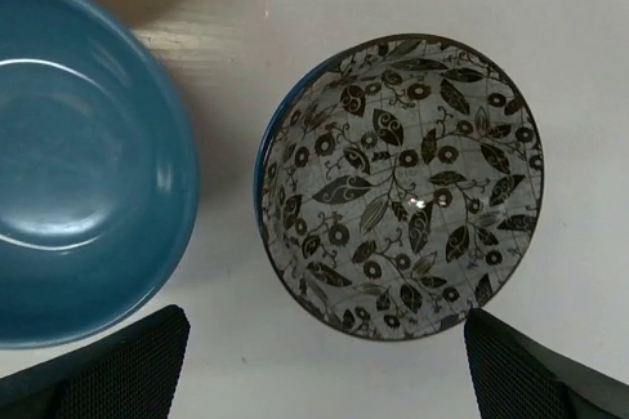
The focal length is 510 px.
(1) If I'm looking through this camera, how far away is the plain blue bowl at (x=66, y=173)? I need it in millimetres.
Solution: About 188 mm.
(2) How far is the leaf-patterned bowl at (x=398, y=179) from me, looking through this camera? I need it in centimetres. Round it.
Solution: Roughly 24 cm from the viewpoint.
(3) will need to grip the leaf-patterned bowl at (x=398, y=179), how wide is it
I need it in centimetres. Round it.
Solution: I'd estimate 12 cm.
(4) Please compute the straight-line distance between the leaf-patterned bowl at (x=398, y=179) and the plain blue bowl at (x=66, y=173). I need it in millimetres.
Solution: The distance is about 139 mm.
